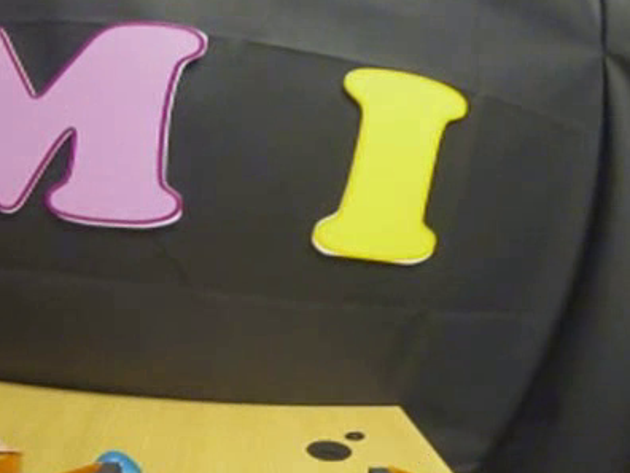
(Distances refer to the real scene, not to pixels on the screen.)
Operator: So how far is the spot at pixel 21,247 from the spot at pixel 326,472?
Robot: 46.7 cm.
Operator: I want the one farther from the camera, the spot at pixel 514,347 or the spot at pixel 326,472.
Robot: The spot at pixel 514,347.
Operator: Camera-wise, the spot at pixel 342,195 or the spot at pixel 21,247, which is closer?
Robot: The spot at pixel 21,247.
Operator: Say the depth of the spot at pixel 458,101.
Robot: 67.0 cm.
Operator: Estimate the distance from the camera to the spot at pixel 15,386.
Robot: 57.5 cm.
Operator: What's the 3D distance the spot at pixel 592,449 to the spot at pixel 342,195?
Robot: 60.3 cm.
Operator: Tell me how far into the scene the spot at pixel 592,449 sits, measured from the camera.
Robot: 65.6 cm.
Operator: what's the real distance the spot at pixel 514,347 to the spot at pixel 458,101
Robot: 44.4 cm.
